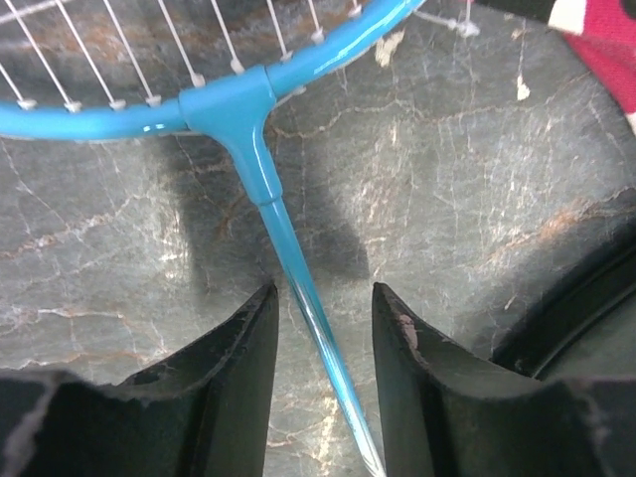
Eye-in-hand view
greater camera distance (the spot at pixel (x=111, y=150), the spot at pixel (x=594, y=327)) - The spot at pixel (x=594, y=327).
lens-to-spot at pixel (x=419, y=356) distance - 8.4 cm.
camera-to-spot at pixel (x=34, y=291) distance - 13.6 cm.
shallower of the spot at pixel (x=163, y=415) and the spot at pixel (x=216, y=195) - The spot at pixel (x=163, y=415).
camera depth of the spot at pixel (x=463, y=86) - 13.1 cm.
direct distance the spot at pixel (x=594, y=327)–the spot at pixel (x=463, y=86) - 10.2 cm.
